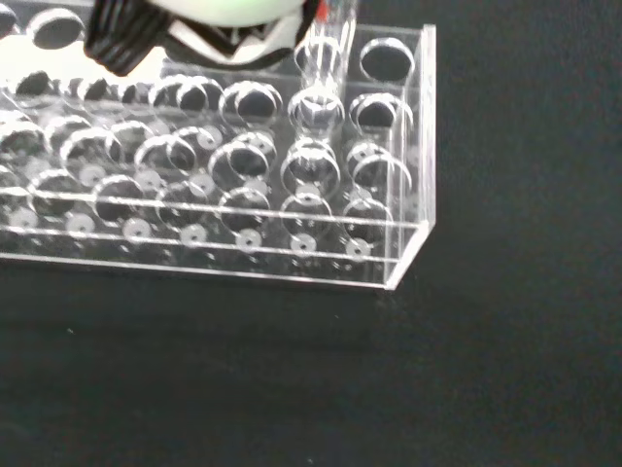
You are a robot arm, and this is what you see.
how much further is the surface at (386, 60) than the surface at (136, 403) from the cam
(in m) 0.067
how much further is the surface at (176, 260) than the tube located at (328, 44) from the cam
(in m) 0.042
how much further is the surface at (580, 178) than the surface at (71, 382) from the cam
(in m) 0.050
Estimate how far from the lens the surface at (508, 298) is. (in m) 0.258
Say the depth of the surface at (365, 430). (in m) 0.234
Next, the distance between the surface at (386, 60) and the tube located at (328, 44). (in m) 0.094
How far is the surface at (136, 403) away from the surface at (71, 382)? (in m) 0.027
